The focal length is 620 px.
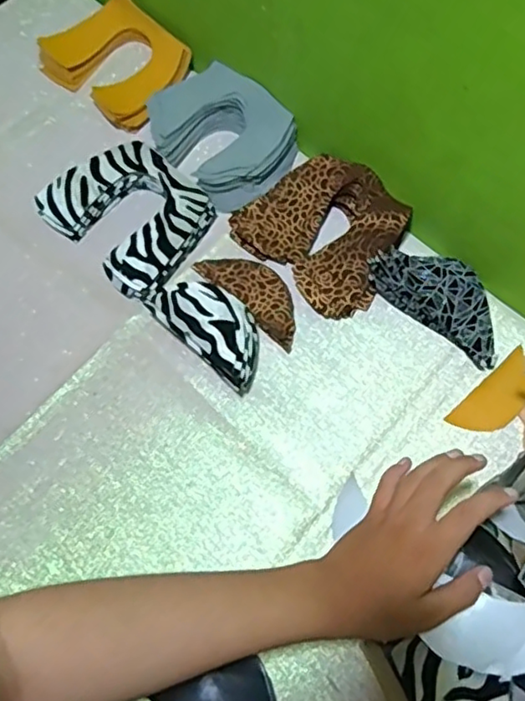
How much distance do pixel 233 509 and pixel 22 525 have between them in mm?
183

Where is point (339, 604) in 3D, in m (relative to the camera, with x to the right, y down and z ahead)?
(0.049, 0.160, 0.393)

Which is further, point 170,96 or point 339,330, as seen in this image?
point 170,96

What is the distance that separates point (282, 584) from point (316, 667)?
0.513 ft

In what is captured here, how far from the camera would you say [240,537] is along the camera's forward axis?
1.778 feet

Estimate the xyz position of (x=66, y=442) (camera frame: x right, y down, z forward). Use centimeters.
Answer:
(-17.7, 8.3, 57.4)

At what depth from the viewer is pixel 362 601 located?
0.393 metres

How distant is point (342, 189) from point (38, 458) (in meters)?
0.391

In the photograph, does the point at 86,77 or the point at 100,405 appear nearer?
the point at 100,405

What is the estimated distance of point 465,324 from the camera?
582 millimetres

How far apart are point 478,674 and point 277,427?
10.04 inches

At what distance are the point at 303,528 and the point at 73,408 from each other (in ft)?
0.780

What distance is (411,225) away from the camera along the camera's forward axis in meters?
0.631

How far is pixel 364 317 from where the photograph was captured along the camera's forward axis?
2.017ft

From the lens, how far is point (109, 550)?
1.787ft

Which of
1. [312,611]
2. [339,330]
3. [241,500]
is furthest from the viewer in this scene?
[339,330]

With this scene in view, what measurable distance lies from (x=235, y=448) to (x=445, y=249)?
0.293 meters

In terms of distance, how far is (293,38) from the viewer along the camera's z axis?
0.569 m

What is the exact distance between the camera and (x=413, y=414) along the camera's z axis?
57.8cm

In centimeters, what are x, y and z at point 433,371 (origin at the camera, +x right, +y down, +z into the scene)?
(16.7, 2.1, 59.4)

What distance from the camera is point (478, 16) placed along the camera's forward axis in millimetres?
411

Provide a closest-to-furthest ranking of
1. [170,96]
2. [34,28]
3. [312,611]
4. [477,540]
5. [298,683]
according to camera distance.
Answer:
[312,611] < [477,540] < [298,683] < [170,96] < [34,28]

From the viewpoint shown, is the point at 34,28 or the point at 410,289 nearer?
the point at 410,289
